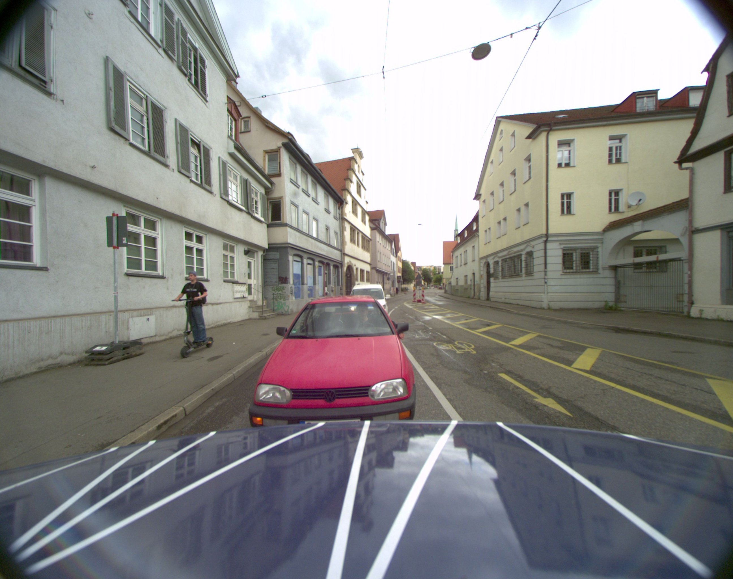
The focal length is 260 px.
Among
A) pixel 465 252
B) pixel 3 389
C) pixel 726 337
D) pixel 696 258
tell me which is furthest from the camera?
pixel 465 252

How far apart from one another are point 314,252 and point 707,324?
18.7 m

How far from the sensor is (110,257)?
533cm

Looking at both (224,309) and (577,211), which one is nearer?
(224,309)

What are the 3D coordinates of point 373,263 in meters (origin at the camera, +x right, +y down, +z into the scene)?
(0.84, -4.27, 37.56)

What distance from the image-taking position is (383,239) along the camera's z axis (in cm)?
4157

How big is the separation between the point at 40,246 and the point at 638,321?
18.4 meters

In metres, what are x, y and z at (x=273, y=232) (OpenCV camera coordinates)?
(-5.20, -3.28, 14.18)

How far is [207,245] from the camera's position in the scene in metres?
9.21

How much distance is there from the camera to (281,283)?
14.3 m

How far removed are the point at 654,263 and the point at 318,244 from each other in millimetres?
18606

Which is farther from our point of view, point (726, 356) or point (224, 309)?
point (224, 309)

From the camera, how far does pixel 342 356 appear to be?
9.81 feet

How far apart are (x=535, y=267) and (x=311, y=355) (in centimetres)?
1790

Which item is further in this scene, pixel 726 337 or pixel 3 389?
pixel 726 337

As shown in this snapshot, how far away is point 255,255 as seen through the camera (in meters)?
13.2

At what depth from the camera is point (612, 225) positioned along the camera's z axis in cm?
1468

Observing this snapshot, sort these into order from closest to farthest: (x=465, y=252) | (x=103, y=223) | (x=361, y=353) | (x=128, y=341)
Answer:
1. (x=361, y=353)
2. (x=103, y=223)
3. (x=128, y=341)
4. (x=465, y=252)

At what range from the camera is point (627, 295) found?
49.2ft

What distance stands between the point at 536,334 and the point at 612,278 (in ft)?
34.6

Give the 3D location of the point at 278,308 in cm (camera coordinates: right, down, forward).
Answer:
(-493, 88, 1428)

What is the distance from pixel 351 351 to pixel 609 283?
18.4m

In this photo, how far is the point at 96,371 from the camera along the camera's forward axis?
482 cm
